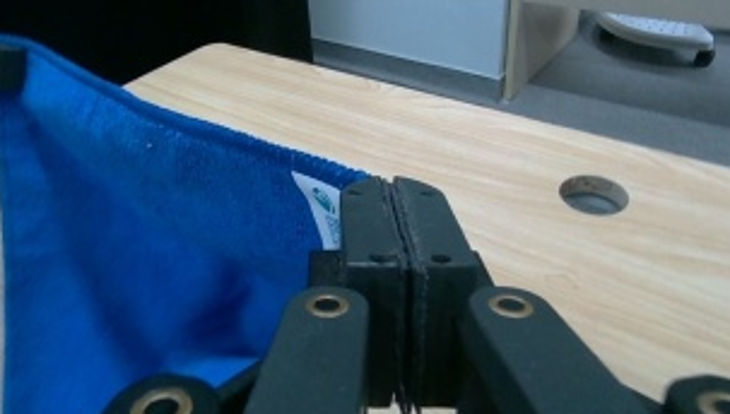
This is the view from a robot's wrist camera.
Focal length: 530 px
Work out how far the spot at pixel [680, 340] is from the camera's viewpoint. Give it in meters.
approximately 0.311 m
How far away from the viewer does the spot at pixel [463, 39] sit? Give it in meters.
approximately 1.629 m
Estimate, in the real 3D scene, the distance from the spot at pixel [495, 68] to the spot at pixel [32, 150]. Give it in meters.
approximately 1.543 m
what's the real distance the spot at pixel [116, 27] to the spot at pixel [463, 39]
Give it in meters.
approximately 1.002 m
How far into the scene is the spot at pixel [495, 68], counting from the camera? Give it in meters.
approximately 1.627 m
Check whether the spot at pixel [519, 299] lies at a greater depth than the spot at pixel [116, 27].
no
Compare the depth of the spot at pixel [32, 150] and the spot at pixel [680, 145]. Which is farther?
the spot at pixel [680, 145]
